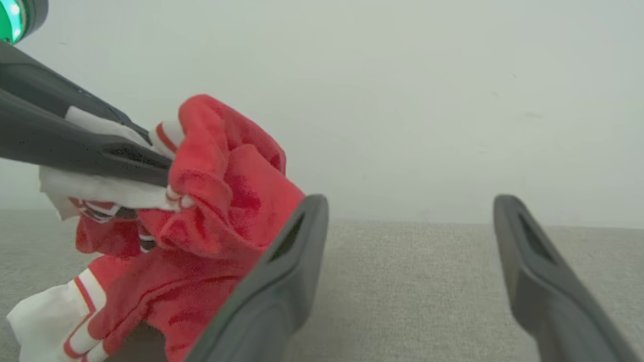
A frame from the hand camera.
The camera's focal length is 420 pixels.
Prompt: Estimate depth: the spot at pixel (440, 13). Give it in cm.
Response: Around 49.6cm

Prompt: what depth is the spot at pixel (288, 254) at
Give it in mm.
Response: Around 91mm

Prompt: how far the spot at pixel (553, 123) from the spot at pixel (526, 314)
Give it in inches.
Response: Around 20.6in

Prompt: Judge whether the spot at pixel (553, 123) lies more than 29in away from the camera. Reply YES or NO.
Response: NO

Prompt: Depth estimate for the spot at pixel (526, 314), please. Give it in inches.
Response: Around 3.0in

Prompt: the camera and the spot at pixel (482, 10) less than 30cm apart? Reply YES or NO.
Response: NO

